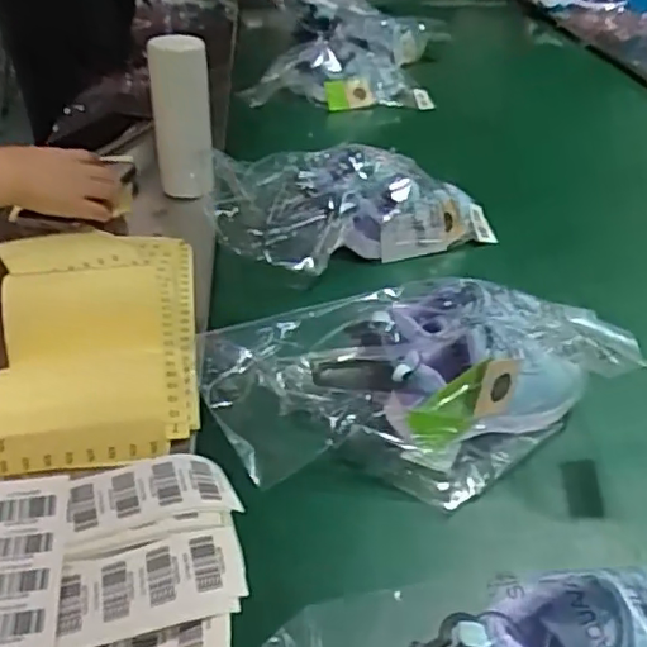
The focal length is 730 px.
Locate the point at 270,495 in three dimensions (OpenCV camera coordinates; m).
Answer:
(-0.036, 0.116, 0.493)

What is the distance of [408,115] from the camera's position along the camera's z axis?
1.194 meters

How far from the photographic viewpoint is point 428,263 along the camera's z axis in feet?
2.572

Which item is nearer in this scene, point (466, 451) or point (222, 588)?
point (222, 588)

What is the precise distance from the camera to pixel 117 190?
77.1cm

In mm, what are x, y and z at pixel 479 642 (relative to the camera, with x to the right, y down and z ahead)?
(76, 156, 358)

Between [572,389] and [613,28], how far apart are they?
1.269m

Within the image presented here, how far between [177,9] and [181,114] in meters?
0.914

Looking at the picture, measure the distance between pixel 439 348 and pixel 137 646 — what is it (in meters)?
0.285

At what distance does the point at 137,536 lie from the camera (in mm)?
426

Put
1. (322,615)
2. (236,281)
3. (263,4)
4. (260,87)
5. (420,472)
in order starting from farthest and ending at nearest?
1. (263,4)
2. (260,87)
3. (236,281)
4. (420,472)
5. (322,615)

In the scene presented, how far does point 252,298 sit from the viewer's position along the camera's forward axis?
75.8 cm

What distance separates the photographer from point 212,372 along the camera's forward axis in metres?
0.549

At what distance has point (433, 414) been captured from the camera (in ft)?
1.708

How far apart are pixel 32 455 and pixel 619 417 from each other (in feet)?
1.425

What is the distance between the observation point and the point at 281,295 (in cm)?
74.9

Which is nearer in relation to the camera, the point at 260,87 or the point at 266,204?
the point at 266,204

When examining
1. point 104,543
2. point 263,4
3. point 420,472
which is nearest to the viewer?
point 104,543

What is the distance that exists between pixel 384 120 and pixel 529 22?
2.259 feet

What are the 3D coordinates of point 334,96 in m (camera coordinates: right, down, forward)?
(0.018, -0.356, 1.155)

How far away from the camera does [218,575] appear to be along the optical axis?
401mm

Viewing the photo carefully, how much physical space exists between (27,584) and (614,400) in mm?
443
